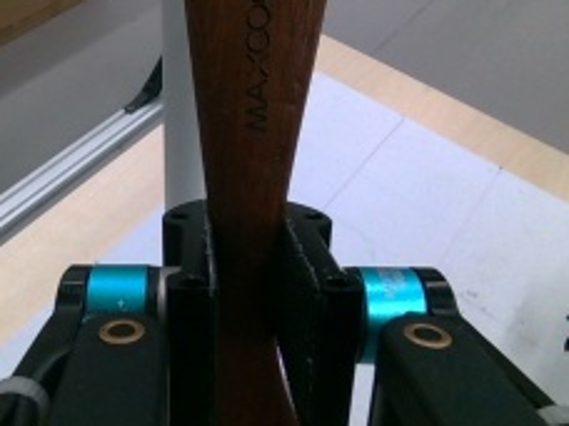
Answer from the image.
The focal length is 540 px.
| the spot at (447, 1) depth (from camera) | 85.3 inches |
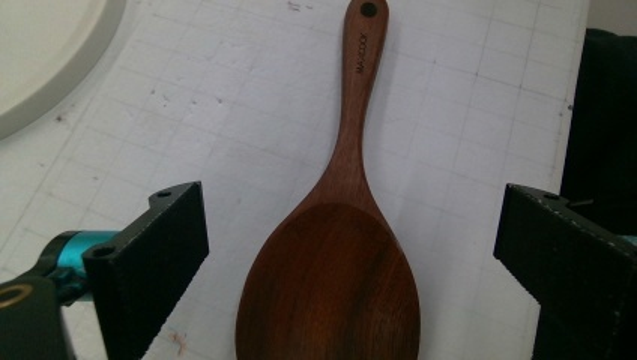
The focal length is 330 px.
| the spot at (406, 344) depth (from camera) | 5.1 inches |
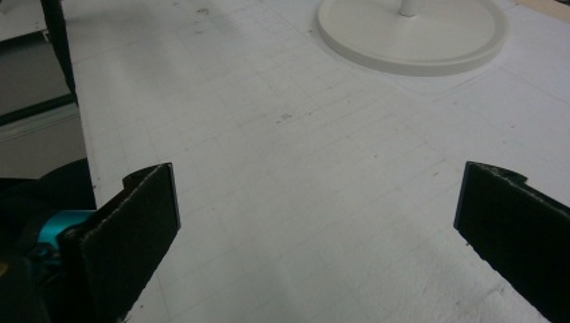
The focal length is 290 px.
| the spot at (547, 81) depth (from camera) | 10.5 inches |
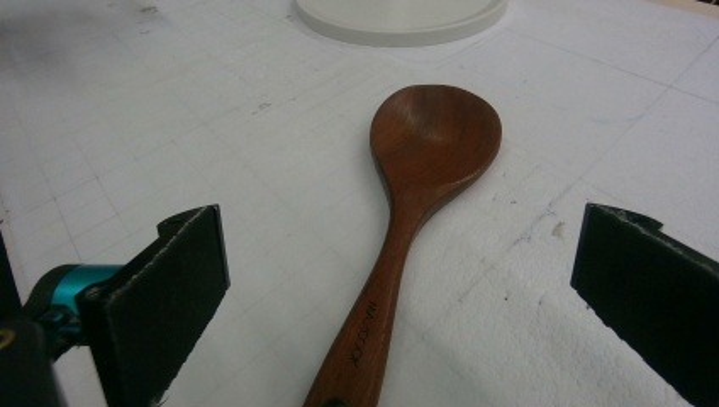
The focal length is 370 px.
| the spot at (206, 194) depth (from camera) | 8.1 inches |
